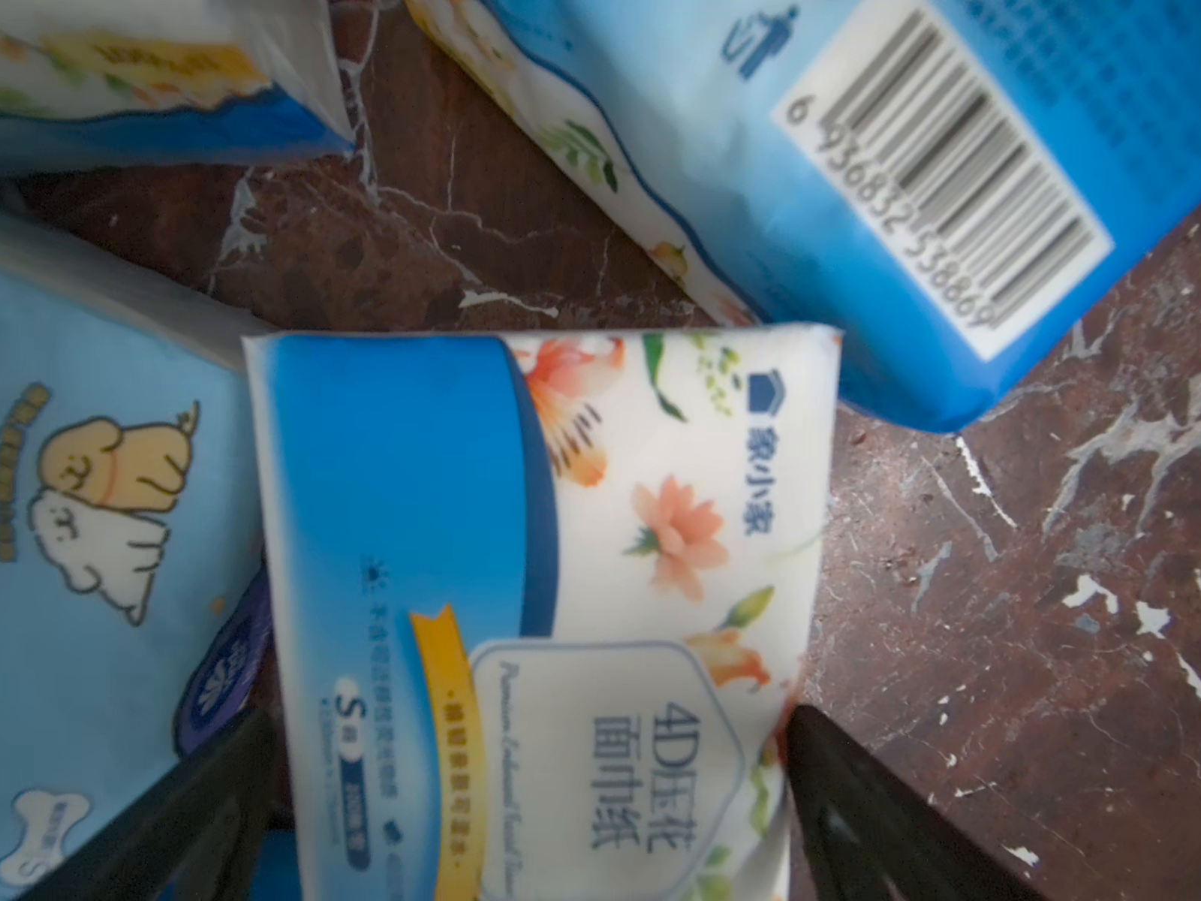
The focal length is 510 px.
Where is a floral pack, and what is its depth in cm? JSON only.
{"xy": [543, 507], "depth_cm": 7.2}
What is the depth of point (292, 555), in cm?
7.5
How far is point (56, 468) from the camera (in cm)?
8.4
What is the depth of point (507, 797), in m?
0.079
